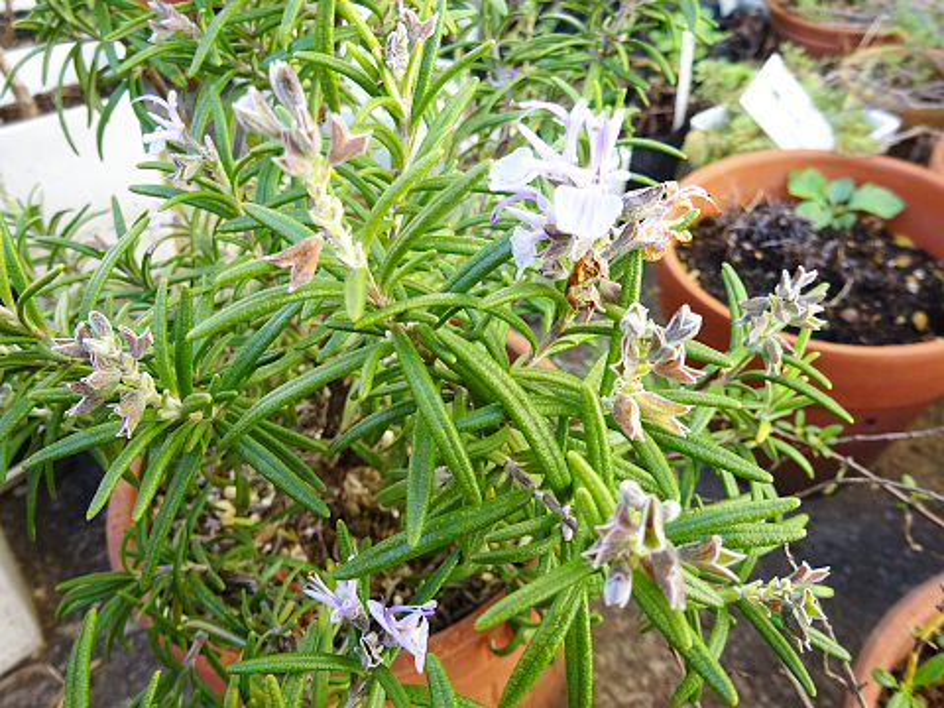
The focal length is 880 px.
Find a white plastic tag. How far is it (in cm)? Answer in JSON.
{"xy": [785, 109], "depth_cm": 41.5}
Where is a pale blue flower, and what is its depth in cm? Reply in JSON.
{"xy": [406, 626], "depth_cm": 16.5}
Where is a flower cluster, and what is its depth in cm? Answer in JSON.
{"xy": [305, 168], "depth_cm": 13.4}
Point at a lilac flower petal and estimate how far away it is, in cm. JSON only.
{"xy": [587, 211], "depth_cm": 13.3}
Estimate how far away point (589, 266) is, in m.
0.150
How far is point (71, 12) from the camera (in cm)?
25.4
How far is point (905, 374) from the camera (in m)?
0.300
